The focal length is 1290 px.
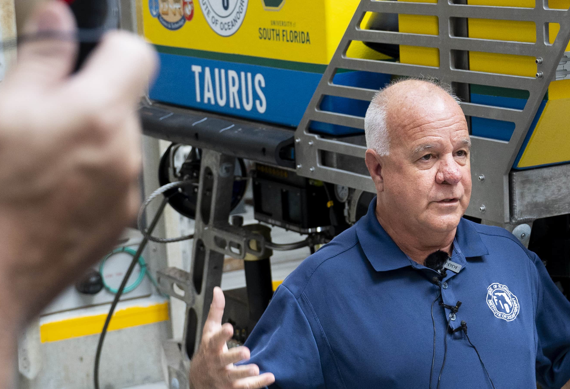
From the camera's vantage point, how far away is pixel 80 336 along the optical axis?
6.53 metres

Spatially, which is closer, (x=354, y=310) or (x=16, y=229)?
(x=16, y=229)

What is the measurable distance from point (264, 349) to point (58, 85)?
223cm

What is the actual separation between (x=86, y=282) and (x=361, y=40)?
346cm

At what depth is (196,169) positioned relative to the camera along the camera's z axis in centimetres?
463

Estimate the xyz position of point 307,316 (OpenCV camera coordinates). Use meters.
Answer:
(0.05, 0.28, 2.93)

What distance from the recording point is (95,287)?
650cm

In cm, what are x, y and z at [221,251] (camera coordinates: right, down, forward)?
(-20, 18, 415)

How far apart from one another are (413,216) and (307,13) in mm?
851

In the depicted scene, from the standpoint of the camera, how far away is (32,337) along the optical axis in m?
6.37

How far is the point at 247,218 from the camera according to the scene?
8297 mm

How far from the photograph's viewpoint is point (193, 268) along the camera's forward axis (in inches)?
170

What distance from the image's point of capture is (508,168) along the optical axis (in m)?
2.94

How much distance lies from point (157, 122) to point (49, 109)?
350 centimetres

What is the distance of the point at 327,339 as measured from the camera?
9.49ft

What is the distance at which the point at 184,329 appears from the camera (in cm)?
427

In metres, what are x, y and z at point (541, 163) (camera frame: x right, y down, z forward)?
(0.58, -0.07, 2.98)

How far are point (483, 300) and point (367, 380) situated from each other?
0.33 m

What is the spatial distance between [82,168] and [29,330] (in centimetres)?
601
